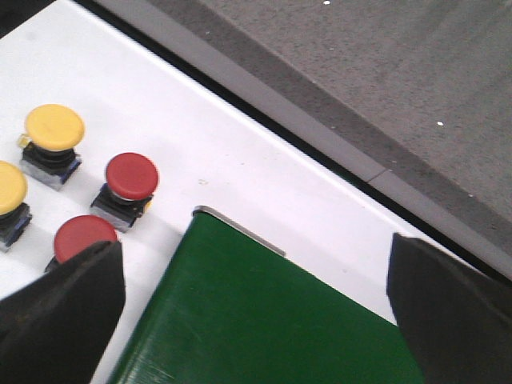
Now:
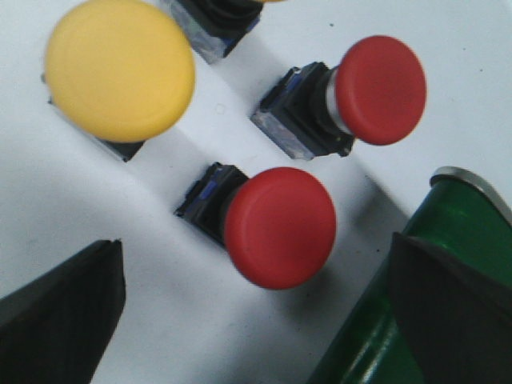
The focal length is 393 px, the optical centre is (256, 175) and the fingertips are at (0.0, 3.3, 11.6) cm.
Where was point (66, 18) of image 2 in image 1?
out of view
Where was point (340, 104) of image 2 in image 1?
[110, 185]
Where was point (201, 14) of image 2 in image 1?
[40, 164]
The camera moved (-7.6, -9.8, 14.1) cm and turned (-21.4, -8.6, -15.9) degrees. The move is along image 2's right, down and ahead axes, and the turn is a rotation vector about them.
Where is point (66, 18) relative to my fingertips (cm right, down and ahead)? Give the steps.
Same point in image 1: out of view, so can't triangulate
Depth ≈ 10.1 cm
Right of the camera = (x - centre x) * depth / focal length = (66 - 256) * 10.1 / 393 = -4.9 cm
Down from the camera = (y - centre y) * depth / focal length = (18 - 175) * 10.1 / 393 = -4.0 cm
From the fingertips = (right, down, depth) - fingertips = (-4.9, -4.0, 10.1) - (0.0, 3.3, 11.6) = (-4.9, -7.3, -1.5) cm
Is that point where the fingertips would close? no
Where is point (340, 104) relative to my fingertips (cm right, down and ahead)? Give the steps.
Same point in image 1: (110, 185)
Lens distortion: small
With the camera's turn undone = (110, 185) rotated by (21.4, 8.6, 15.9) degrees = (189, 2)
Shift in x = 189 - 340 = -151 px
Pixels from centre = 189 - 256 = -67 px
Depth = (focal length * move right - pixels from centre * move ahead) / shift = (393 * (-7.6) - (-67) * 14.1) / (-151) = (-2986.8 - (-944.7)) / (-151) = -2042.1 / (-151) = 13.5 cm
Right of the camera = (x - centre x) * depth / focal length = (340 - 256) * 13.5 / 393 = 2.9 cm
Down from the camera = (y - centre y) * depth / focal length = (104 - 175) * 13.5 / 393 = -2.4 cm
From the fingertips = (right, down, depth) - fingertips = (2.9, -2.4, 13.5) - (0.0, 3.3, 11.6) = (2.9, -5.7, 1.9) cm
Is that point where the fingertips would close? no
